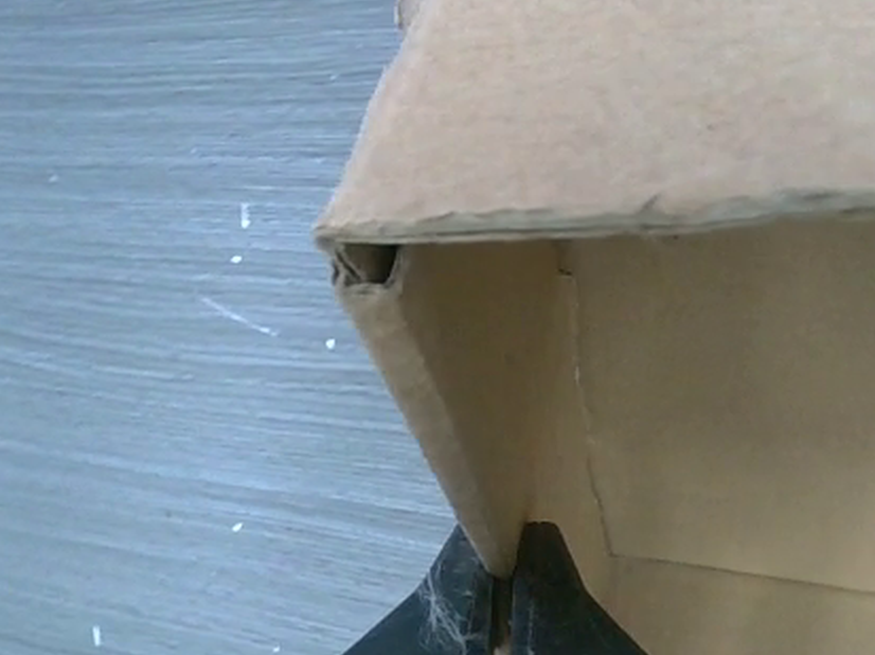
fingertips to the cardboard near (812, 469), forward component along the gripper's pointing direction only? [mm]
roughly 33 mm
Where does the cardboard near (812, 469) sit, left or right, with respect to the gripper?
right
